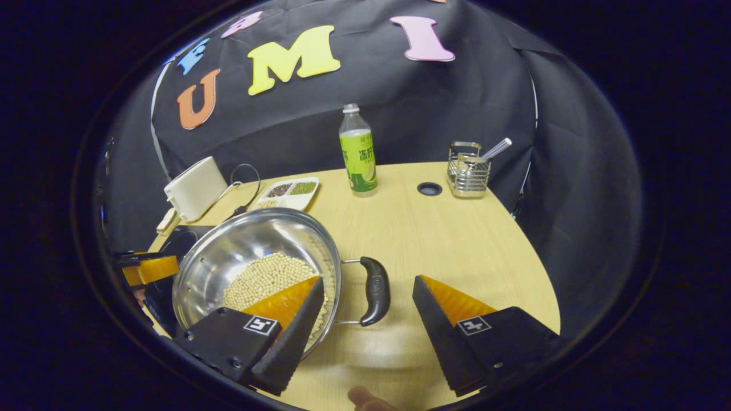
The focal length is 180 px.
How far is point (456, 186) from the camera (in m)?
0.328
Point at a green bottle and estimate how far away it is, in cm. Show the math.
Location: (357, 151)
Edge pixels: (341, 151), (373, 145)
Size in pixels = sqrt((373 - 341)**2 + (151 - 145)**2) = 33 px
Actual size ~ 6.1 cm
Depth = focal length * actual size / size in pixels = 180 * 6.1 / 33 = 33.3 cm
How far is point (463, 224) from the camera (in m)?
0.279
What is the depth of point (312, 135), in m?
0.576
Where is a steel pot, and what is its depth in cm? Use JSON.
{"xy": [240, 245], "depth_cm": 25.8}
